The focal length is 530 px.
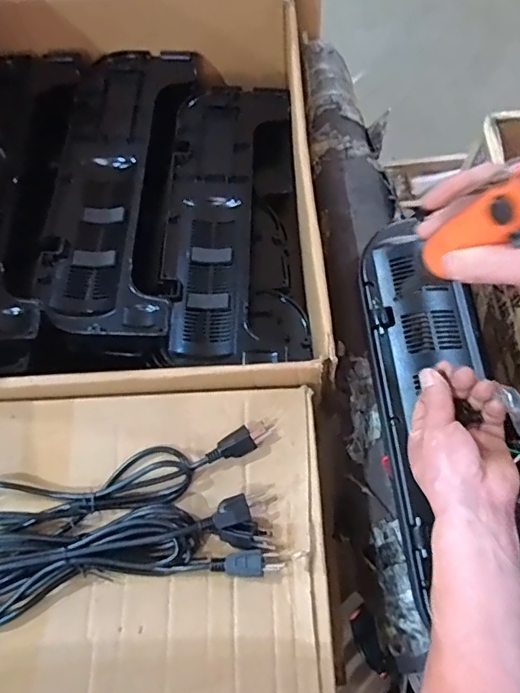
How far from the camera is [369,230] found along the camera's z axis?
684 mm

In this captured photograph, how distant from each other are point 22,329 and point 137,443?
0.632 feet

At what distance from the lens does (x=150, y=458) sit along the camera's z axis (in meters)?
0.56

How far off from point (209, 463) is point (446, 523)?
0.24 metres

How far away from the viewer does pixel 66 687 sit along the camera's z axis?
48.5cm

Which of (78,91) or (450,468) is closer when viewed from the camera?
(450,468)

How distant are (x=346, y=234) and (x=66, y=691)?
571 mm

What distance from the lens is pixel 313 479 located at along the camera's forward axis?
53.2 cm

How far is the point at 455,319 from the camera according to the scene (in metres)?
0.58

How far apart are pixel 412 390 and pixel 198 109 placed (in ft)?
1.73

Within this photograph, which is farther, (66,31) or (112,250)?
(66,31)

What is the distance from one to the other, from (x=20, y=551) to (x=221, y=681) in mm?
226

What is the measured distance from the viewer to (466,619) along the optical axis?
385 millimetres

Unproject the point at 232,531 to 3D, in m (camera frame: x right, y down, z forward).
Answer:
(-0.025, 0.180, 0.515)

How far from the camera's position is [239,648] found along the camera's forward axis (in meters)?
0.49

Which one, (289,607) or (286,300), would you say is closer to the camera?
(289,607)

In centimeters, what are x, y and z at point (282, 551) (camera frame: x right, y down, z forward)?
(2.3, 20.0, 51.6)

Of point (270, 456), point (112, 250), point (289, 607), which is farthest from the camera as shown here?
point (112, 250)

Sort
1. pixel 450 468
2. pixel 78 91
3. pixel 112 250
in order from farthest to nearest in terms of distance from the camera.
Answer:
pixel 78 91 → pixel 112 250 → pixel 450 468

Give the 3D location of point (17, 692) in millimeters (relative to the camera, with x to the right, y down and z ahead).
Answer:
(-217, 313, 487)

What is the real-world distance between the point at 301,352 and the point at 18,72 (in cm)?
58.9

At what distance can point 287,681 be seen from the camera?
0.47m

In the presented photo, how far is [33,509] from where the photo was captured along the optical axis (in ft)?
1.75
